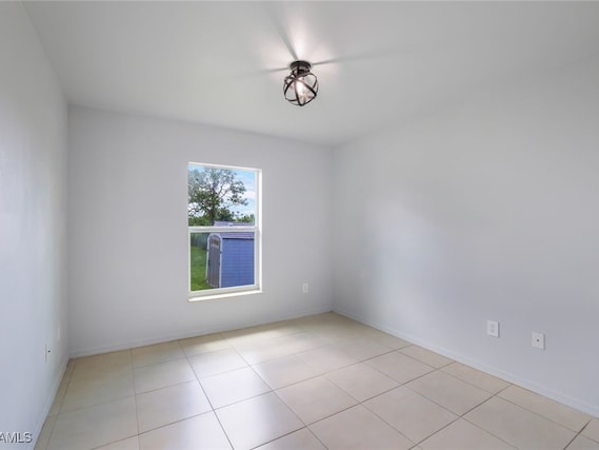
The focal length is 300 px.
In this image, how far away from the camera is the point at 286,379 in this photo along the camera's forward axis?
2.44 metres

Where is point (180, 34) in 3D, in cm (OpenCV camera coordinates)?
(-72, -115, 178)

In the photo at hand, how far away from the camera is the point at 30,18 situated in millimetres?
1621

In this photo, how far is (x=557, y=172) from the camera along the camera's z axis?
84.9 inches

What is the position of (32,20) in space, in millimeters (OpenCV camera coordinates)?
(-1489, -1137, 1639)

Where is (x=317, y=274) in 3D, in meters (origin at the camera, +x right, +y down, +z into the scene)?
(0.25, 0.70, 4.23)

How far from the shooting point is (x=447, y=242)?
2.84 metres

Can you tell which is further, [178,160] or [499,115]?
[178,160]

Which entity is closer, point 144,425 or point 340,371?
point 144,425

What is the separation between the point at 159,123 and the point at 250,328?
8.32 feet

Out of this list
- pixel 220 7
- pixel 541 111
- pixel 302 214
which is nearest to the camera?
pixel 220 7

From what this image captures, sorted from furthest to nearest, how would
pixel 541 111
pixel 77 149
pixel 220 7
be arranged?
pixel 77 149, pixel 541 111, pixel 220 7

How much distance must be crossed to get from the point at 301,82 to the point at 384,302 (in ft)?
8.47

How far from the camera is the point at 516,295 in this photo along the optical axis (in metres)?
2.37

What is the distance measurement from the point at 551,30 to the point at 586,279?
160cm

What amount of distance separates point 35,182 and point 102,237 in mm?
1253

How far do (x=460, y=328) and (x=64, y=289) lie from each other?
3.57 metres

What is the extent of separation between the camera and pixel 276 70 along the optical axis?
7.18ft

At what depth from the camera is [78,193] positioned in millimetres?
2784

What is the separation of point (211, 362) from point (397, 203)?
2504 mm

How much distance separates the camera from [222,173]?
12.0 feet

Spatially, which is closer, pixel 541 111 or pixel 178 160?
pixel 541 111

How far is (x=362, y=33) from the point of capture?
179 centimetres
